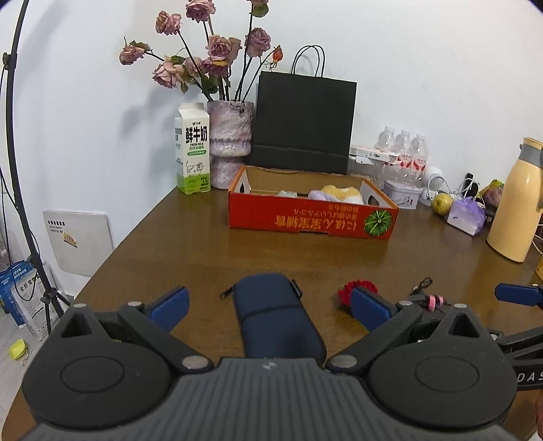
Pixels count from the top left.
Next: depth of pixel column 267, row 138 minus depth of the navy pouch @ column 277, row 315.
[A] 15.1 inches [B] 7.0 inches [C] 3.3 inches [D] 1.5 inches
A
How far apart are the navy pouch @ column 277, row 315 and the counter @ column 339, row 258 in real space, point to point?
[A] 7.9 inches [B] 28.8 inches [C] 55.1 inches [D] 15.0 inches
A
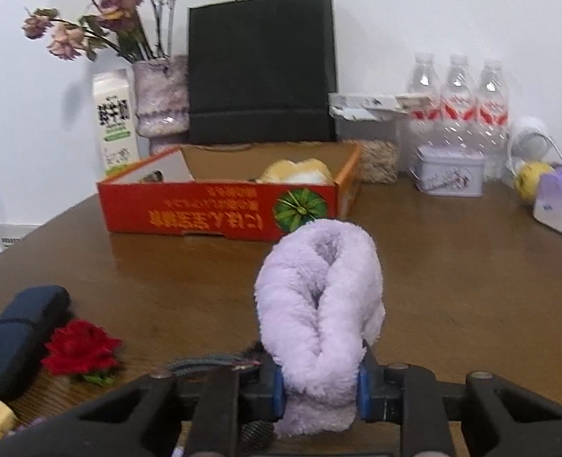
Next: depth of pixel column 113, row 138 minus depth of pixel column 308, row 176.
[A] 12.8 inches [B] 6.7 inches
B
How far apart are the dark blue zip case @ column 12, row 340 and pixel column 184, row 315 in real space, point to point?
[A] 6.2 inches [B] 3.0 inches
A
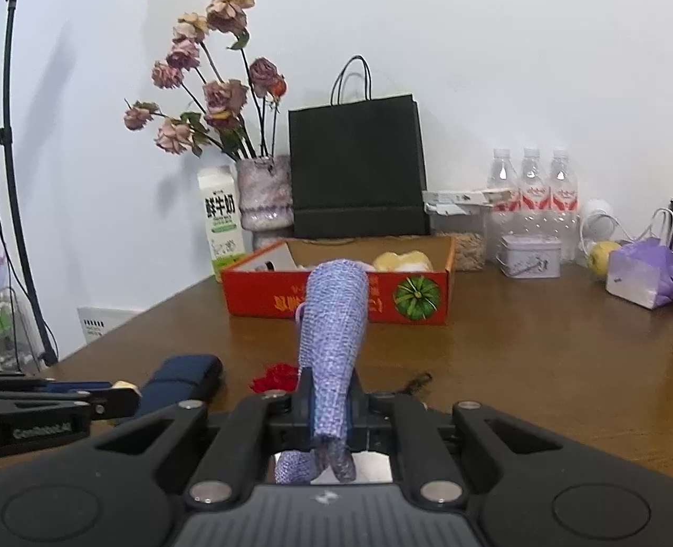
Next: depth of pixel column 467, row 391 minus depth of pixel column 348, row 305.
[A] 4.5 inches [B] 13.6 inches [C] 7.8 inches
C
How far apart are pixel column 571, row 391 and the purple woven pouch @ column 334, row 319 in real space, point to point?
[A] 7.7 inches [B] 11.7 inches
B
